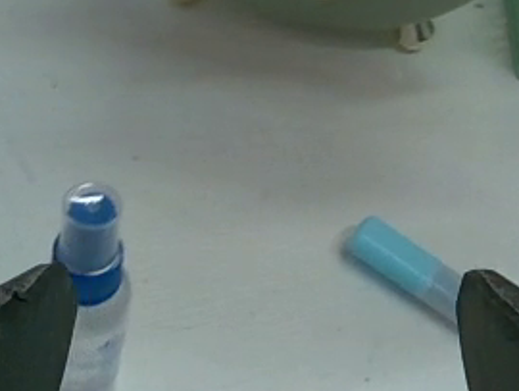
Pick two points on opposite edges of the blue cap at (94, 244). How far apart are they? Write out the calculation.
True size ≈ 1.9 cm
Edge pixels: (56, 244), (120, 244)
Size in the image = 120 - 56 = 64 px
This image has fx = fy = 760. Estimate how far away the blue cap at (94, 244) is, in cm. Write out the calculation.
Distance = focal length · true size / size in the image = 760 · 1.9 / 64 = 22.6 cm
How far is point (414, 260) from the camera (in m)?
0.377
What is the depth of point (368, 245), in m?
0.378
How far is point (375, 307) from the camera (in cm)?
37.6
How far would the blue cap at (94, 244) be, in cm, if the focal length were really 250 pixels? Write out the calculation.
Distance = focal length · true size / size in the image = 250 · 1.9 / 64 = 7.4 cm
